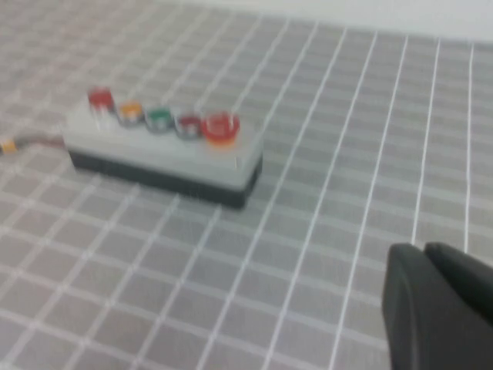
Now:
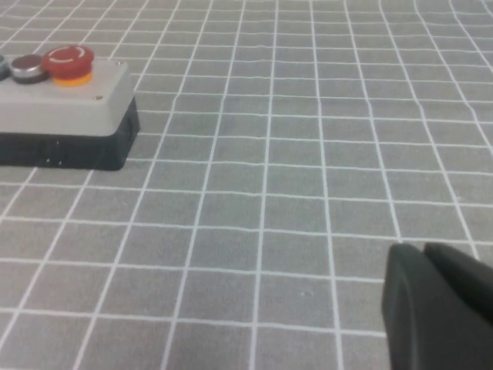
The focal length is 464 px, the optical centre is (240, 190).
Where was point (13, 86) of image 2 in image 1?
[175, 139]
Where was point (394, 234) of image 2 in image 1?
hidden
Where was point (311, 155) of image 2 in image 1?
[404, 228]
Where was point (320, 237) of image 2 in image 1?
hidden
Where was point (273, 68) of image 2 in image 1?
[385, 129]
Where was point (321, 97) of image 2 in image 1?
[424, 168]
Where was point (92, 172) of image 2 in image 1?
[219, 206]
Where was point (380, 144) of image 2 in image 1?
[469, 229]
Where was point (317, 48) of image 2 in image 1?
[431, 113]
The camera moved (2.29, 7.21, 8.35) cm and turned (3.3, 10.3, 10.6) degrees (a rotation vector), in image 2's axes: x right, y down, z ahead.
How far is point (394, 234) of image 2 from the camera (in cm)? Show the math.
In image 1: hidden, so can't triangulate
Depth by eye ≈ 32.9 cm
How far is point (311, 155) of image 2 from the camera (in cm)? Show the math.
In image 1: (404, 228)
Lens distortion: small
Corrected for the turn = (404, 228) rotated by (-3.3, -10.3, -10.6) degrees = (322, 230)
Parallax in y = 230 − 155 = 75 px
Pixels from centre = 230 − 190 = 40 px
Depth = (focal length × move down − pixels from centre × move ahead) ÷ parallax = (464 × 7.21 − 40 × 8.35) ÷ 75 = (3345.44 − 334) ÷ 75 = 3011.44 ÷ 75 = 40.2 cm
